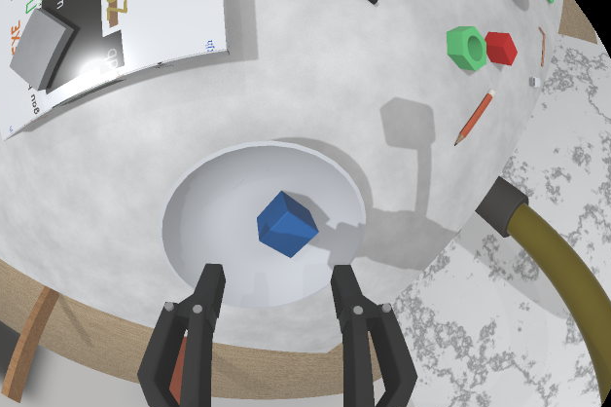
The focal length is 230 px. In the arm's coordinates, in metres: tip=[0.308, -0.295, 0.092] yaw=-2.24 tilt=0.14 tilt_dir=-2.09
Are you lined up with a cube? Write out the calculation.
Cube: at (286, 225)
Spot straight below the gripper: (265, 203)
Offset right in the picture ≈ 0.012 m
Offset up in the picture ≈ 0.001 m
Picture right, in the arm's axes = (cos(yaw), sin(yaw)) = (cos(-2.24), sin(-2.24)) = (-0.620, -0.784)
Picture up, in the arm's axes = (-sin(yaw), cos(yaw)) = (0.784, -0.620)
Move = offset right × picture right + offset up × picture up = 0.012 × (-0.620, -0.784) + 0.001 × (0.784, -0.620) = (-0.007, -0.010) m
Goal = tip + move = (0.308, -0.295) + (-0.007, -0.010) = (0.301, -0.305) m
Length of the move = √((-0.007)² + (-0.010)²) = 0.012 m
Lined up (within 0.02 m)? 0.012 < 0.02, so yes
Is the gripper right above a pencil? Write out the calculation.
Pencil: at (476, 116)
Spot straight below the gripper: (265, 203)
Offset right in the picture ≈ 0.215 m
Offset up in the picture ≈ 0.099 m
Picture right, in the arm's axes = (cos(yaw), sin(yaw)) = (cos(-2.24), sin(-2.24)) = (-0.620, -0.784)
Picture up, in the arm's axes = (-sin(yaw), cos(yaw)) = (0.784, -0.620)
Move = offset right × picture right + offset up × picture up = 0.215 × (-0.620, -0.784) + 0.099 × (0.784, -0.620) = (-0.056, -0.230) m
Goal = tip + move = (0.308, -0.295) + (-0.056, -0.230) = (0.252, -0.525) m
Length of the move = √((-0.056)² + (-0.230)²) = 0.237 m
Lined up (within 0.02 m)? 0.237 ≥ 0.02, so no
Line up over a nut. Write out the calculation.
Nut: at (460, 48)
Spot straight below the gripper: (265, 203)
Offset right in the picture ≈ 0.162 m
Offset up in the picture ≈ 0.156 m
Picture right, in the arm's axes = (cos(yaw), sin(yaw)) = (cos(-2.24), sin(-2.24)) = (-0.620, -0.784)
Picture up, in the arm's axes = (-sin(yaw), cos(yaw)) = (0.784, -0.620)
Move = offset right × picture right + offset up × picture up = 0.162 × (-0.620, -0.784) + 0.156 × (0.784, -0.620) = (0.022, -0.224) m
Goal = tip + move = (0.308, -0.295) + (0.022, -0.224) = (0.330, -0.519) m
Length of the move = √(0.022² + (-0.224)²) = 0.225 m
Lined up to begin with (within 0.02 m)? 0.225 ≥ 0.02, so no
